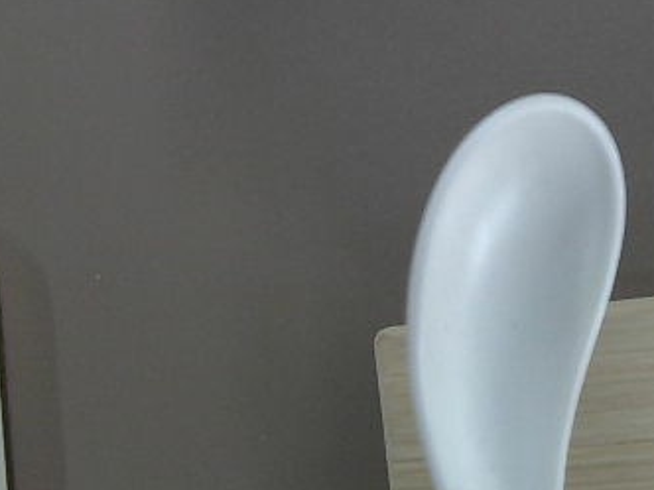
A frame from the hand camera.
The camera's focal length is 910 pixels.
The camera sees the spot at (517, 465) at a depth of 0.156 metres.
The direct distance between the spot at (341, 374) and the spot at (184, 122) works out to 0.106 metres.
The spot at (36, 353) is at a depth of 0.349 metres.
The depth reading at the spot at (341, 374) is 0.317 metres.
